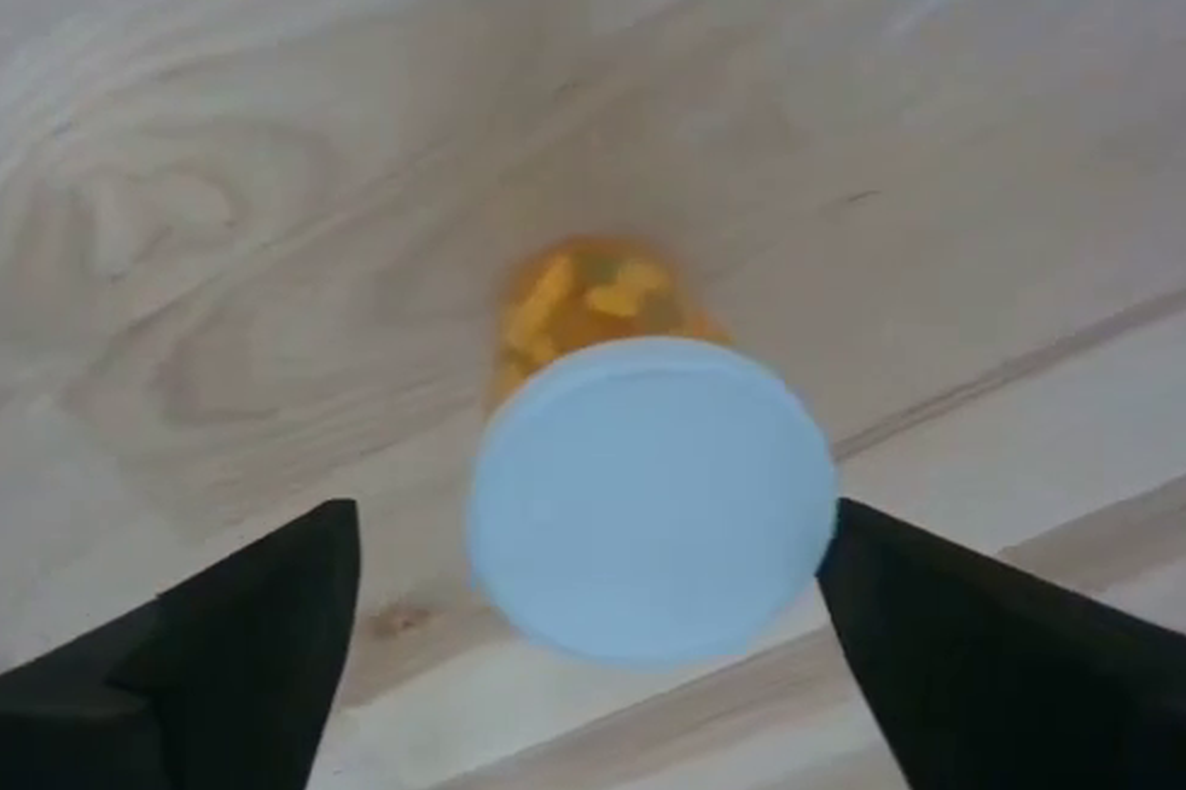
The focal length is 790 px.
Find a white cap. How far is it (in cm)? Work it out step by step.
Position in the image: (650, 513)
Opposite edges: (469, 502), (836, 502)
Size in pixels = 836 - 469 = 367 px
Physical size ~ 4.4 cm
Depth = focal length * physical size / size in pixels = 790 * 4.4 / 367 = 9.5 cm
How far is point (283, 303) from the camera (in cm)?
15.0
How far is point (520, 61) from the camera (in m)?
0.133
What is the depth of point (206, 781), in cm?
6.7
